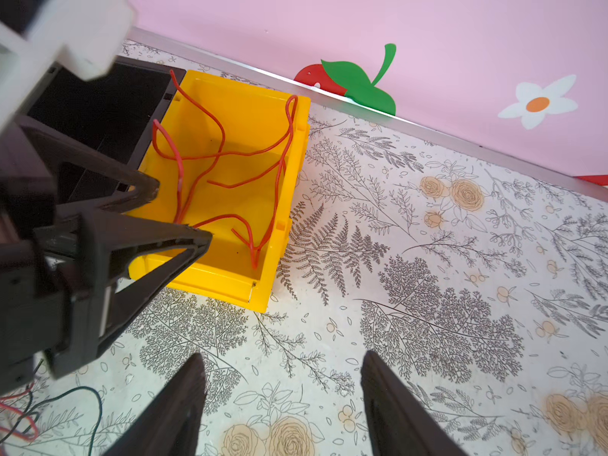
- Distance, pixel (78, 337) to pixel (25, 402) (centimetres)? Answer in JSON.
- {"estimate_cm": 19.7}
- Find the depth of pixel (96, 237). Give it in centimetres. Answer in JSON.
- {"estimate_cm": 8.3}
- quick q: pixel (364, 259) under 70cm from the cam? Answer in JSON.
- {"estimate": true}
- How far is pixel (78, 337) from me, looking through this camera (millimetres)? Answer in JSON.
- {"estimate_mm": 94}
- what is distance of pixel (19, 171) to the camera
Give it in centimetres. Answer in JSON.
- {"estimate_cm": 8.7}
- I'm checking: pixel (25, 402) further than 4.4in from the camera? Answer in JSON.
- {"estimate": true}
